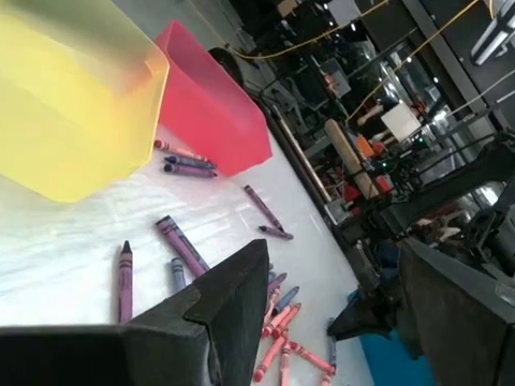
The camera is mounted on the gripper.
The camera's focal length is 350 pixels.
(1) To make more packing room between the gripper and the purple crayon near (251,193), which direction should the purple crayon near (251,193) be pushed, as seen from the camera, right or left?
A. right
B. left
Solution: B
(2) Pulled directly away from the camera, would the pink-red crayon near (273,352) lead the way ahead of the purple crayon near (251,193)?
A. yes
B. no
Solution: B
